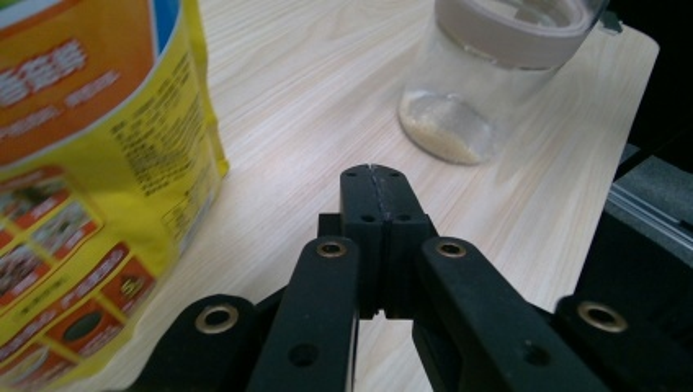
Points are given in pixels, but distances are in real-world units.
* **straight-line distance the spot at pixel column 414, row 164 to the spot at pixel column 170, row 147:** 15cm
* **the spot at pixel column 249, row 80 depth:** 26cm
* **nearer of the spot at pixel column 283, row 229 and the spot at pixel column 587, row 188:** the spot at pixel column 283, row 229
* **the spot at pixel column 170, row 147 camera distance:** 12cm
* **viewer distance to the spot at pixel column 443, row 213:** 21cm
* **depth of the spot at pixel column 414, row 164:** 23cm
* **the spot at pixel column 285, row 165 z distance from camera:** 22cm
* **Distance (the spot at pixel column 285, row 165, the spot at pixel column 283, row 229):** 4cm
